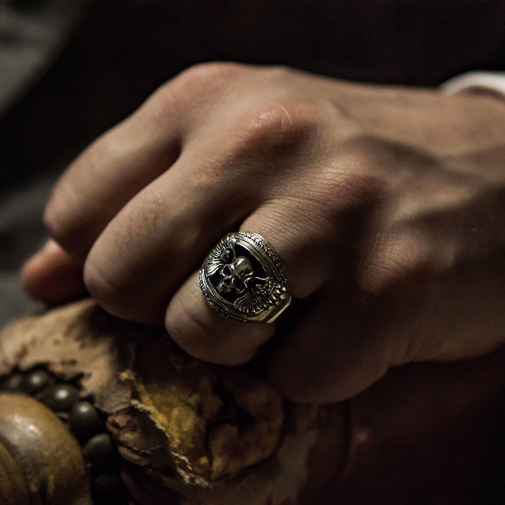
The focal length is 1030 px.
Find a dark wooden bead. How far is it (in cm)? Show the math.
Position in the image: (59, 397)
Endpoints: (38, 399), (79, 394)
Size in the image = √((79 − 38)² + (399 − 394)²) = 41 px
Physical size ≈ 1.0 cm
Distance from the camera = focal length × physical size ÷ size in the image = 1030 × 1.0 ÷ 41 = 25.1 cm
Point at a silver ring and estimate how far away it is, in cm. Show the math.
Position in the image: (245, 279)
Endpoints: (217, 244), (276, 318)
Size in the image = √((276 − 217)² + (318 − 244)²) = 95 px
Physical size ≈ 2.1 cm
Distance from the camera = focal length × physical size ÷ size in the image = 1030 × 2.1 ÷ 95 = 22.8 cm
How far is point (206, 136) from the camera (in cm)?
24.3
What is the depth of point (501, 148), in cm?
27.8
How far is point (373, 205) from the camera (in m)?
0.242
